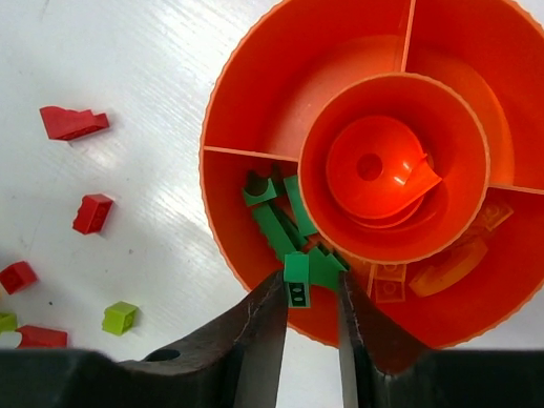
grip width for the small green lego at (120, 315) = 19 millimeters
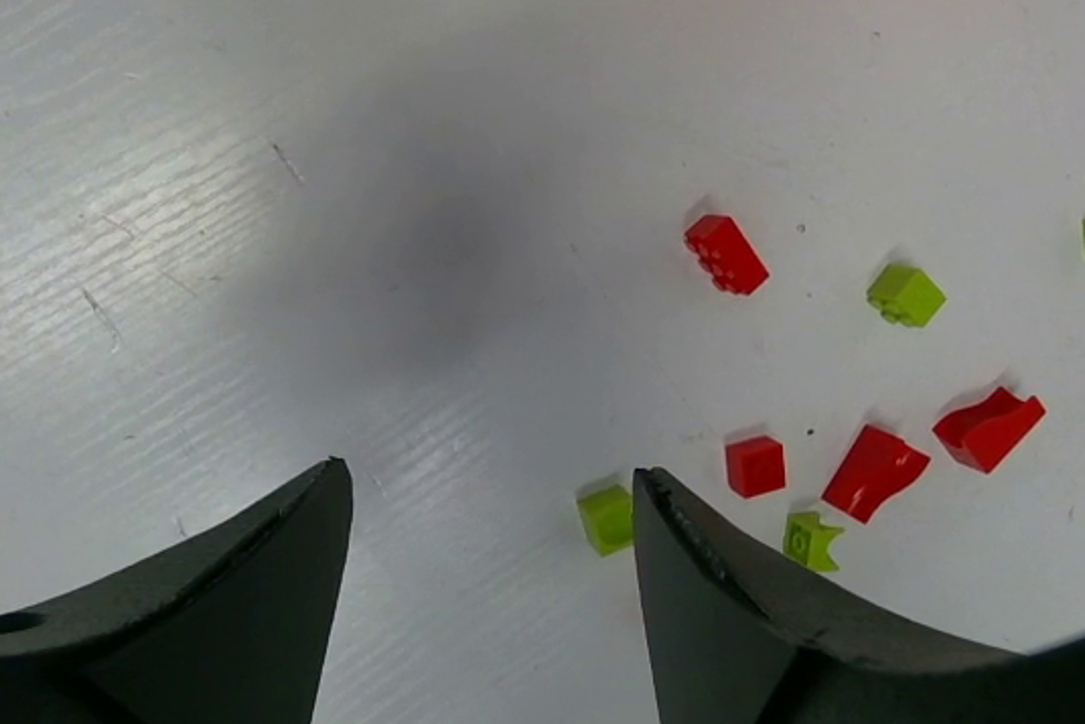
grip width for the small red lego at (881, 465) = 22 millimeters
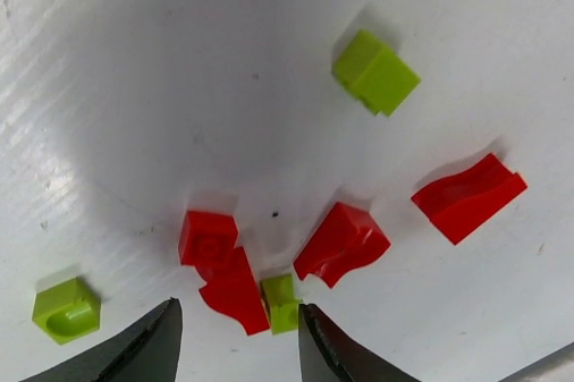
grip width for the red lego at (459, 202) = 19 millimeters
